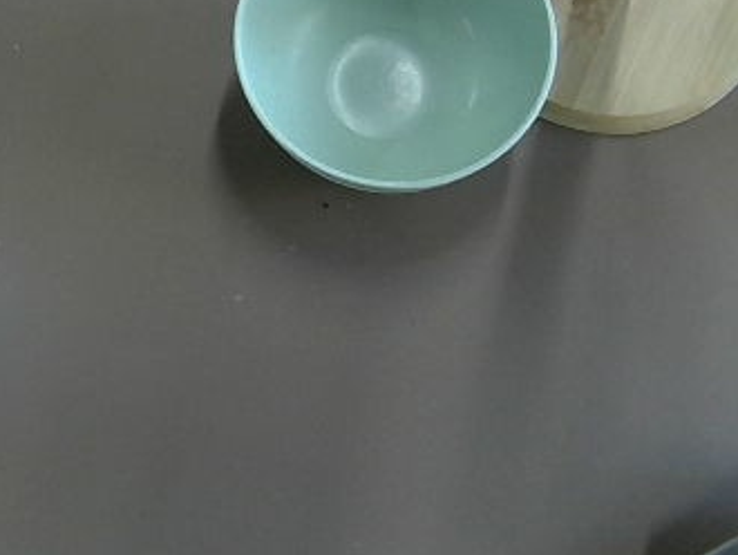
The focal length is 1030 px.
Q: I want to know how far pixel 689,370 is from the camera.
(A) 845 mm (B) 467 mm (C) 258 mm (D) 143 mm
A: (B) 467 mm
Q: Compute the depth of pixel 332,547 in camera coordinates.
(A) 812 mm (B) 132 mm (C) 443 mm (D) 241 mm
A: (C) 443 mm
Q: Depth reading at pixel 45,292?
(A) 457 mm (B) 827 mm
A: (A) 457 mm
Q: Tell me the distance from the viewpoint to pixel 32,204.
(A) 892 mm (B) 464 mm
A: (B) 464 mm
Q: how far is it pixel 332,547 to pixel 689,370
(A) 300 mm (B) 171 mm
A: (B) 171 mm
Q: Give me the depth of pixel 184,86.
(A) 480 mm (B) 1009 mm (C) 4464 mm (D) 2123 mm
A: (A) 480 mm
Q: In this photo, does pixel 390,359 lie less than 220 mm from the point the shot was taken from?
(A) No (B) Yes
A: (A) No
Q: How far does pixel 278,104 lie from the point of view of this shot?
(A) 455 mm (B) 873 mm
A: (A) 455 mm
